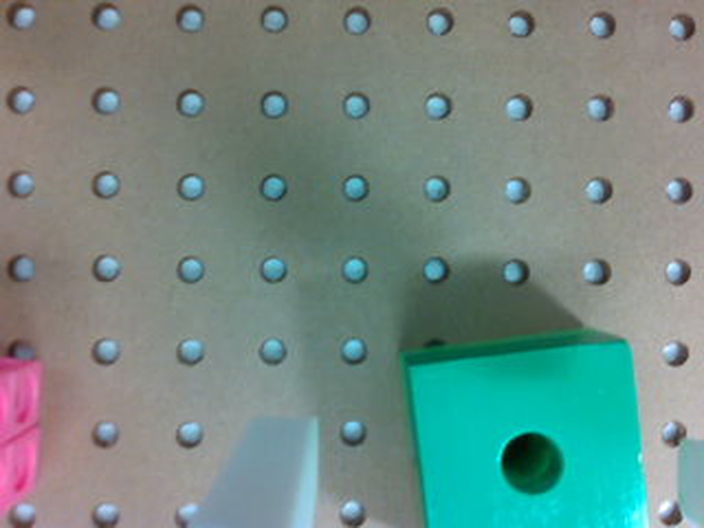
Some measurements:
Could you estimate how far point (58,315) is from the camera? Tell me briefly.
Point (58,315) sits 207 millimeters from the camera.
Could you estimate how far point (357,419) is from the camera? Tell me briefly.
Point (357,419) sits 211 millimeters from the camera.
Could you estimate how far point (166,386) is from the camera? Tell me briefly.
Point (166,386) sits 209 millimeters from the camera.
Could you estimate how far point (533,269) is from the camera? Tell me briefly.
Point (533,269) sits 212 millimeters from the camera.
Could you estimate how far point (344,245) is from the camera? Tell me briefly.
Point (344,245) sits 210 millimeters from the camera.
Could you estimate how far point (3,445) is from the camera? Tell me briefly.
Point (3,445) sits 186 millimeters from the camera.
